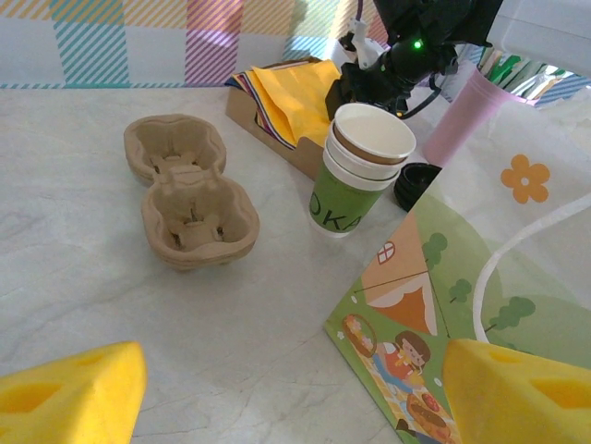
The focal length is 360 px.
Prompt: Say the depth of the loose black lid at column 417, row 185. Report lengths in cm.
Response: 52.4 cm.

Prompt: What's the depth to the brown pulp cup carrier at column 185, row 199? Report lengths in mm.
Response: Somewhere near 378 mm.

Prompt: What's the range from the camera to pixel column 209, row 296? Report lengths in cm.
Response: The camera is 35.8 cm from pixel column 209, row 296.

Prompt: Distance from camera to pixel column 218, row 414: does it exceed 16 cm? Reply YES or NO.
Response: YES

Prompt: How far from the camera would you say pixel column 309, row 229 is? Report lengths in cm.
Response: The depth is 45.0 cm.

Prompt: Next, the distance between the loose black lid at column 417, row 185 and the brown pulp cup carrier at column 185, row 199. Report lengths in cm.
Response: Somewhere around 33.0 cm.

